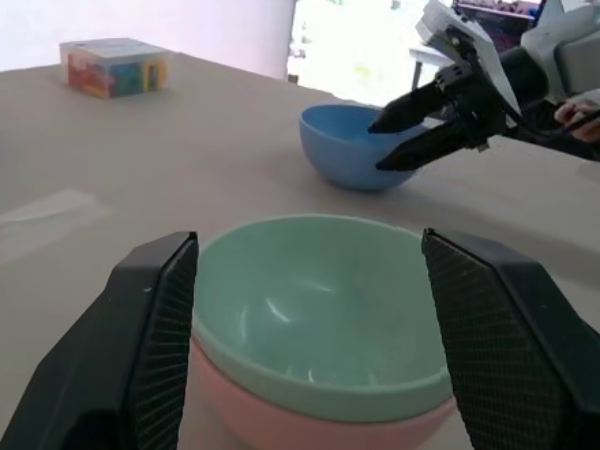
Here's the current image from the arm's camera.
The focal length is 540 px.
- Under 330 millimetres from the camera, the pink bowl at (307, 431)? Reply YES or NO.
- YES
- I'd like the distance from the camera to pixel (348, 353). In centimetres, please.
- I'd say 27.9 centimetres.
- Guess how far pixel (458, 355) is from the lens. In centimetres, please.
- Around 9.0 centimetres.
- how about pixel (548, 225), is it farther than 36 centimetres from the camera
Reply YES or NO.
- YES
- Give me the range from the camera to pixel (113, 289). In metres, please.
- 0.073 metres or so.
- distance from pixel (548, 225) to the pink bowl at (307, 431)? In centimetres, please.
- Looks like 38.1 centimetres.
